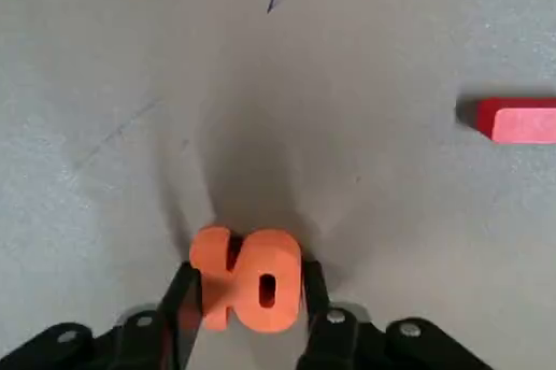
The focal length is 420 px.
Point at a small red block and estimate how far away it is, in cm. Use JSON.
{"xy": [539, 119], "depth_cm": 12.6}
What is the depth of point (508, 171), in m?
0.144
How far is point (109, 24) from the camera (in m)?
0.134
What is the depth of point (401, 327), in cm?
10.2
